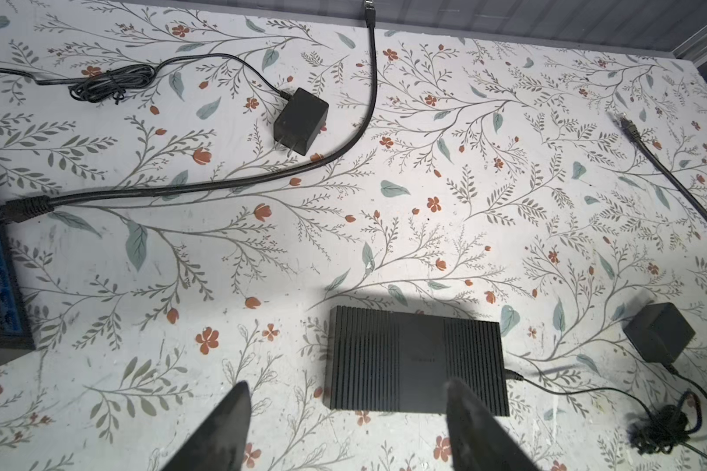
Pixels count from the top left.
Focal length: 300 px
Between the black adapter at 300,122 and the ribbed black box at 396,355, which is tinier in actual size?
the black adapter

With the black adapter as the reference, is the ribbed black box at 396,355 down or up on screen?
down

